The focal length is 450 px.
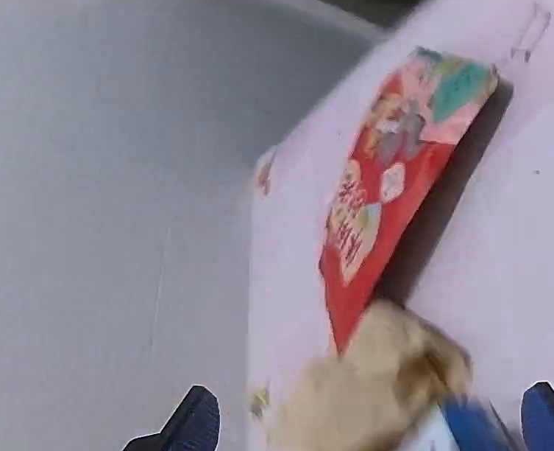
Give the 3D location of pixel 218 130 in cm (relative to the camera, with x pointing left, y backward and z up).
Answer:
(10.4, -77.3, 16.5)

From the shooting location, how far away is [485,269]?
18.5 centimetres

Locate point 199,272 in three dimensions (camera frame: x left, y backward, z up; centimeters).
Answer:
(11.1, -63.7, -6.4)

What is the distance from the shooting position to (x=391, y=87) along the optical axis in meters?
0.28

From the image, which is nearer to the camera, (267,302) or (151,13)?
(267,302)

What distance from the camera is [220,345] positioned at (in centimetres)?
59.5

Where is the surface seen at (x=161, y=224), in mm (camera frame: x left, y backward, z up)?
(170, -649, 4)

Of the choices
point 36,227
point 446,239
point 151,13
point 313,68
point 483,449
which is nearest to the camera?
point 483,449

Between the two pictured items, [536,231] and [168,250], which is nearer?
[536,231]

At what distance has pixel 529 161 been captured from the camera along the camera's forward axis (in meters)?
0.17

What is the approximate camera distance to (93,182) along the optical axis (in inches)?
24.89

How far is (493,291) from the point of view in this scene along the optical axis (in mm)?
176

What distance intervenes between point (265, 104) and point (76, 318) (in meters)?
0.52

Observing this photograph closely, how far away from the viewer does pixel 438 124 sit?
0.722 ft

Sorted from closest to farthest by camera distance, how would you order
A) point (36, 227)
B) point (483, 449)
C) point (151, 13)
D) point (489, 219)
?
point (483, 449), point (489, 219), point (36, 227), point (151, 13)

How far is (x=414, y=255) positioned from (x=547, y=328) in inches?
3.94

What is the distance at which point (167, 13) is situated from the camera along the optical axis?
33.88 inches

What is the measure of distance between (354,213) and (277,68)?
71.7 centimetres

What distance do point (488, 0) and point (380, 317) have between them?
7.86 inches

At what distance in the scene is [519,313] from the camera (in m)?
0.16

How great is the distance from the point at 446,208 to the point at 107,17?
2.708 ft

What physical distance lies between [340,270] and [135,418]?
1.243ft
